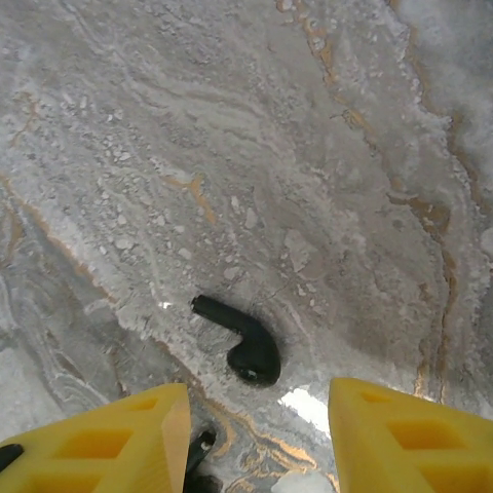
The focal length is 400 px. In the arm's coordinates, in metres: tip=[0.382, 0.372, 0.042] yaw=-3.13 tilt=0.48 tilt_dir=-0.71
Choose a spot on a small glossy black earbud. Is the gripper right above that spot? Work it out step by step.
Small glossy black earbud: at (254, 358)
Where the gripper would land: (282, 366)
Error right in the picture ≈ -0.006 m
Error up in the picture ≈ 0.002 m
Picture right, in the arm's axes = (cos(yaw), sin(yaw)) = (cos(-3.13), sin(-3.13)) = (-1.000, -0.012)
Picture up, in the arm's axes = (-sin(yaw), cos(yaw)) = (0.012, -1.000)
Move = error right · picture right + error up · picture up = -0.006 · (-1.000, -0.012) + 0.002 · (0.012, -1.000) = (0.006, -0.002) m
New position = tip + move = (0.382, 0.372) + (0.006, -0.002) = (0.388, 0.370) m
Distance to move = √(0.006² + (-0.002)²) = 0.006 m
Lined up (within 0.02 m)? 0.006 < 0.02, so yes
